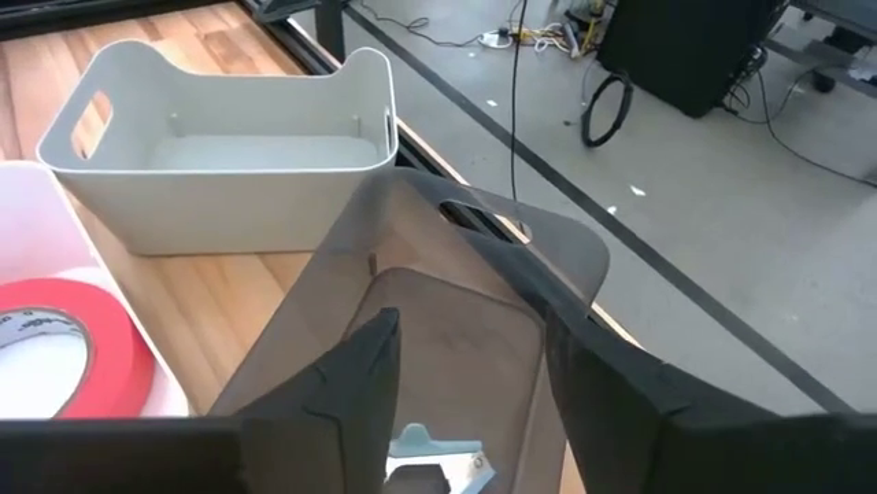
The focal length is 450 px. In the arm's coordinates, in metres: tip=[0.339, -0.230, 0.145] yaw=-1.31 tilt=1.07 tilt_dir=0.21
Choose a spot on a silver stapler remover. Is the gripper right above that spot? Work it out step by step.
Silver stapler remover: at (439, 460)
Going straight down, the gripper lands at: (424, 478)
Gap right in the picture ≈ 0.008 m
Gap up in the picture ≈ 0.009 m
Picture right, in the arm's axes = (cos(yaw), sin(yaw)) = (cos(-1.31), sin(-1.31)) = (0.258, -0.966)
Picture up, in the arm's axes = (-sin(yaw), cos(yaw)) = (0.966, 0.258)
Move = gap right × picture right + gap up × picture up = 0.008 × (0.258, -0.966) + 0.009 × (0.966, 0.258) = (0.011, -0.005) m
Goal = tip + move = (0.339, -0.230) + (0.011, -0.005) = (0.350, -0.235) m
Length of the move = √(0.011² + (-0.005)²) = 0.012 m
Lined up (within 0.02 m)? 0.012 < 0.02, so yes
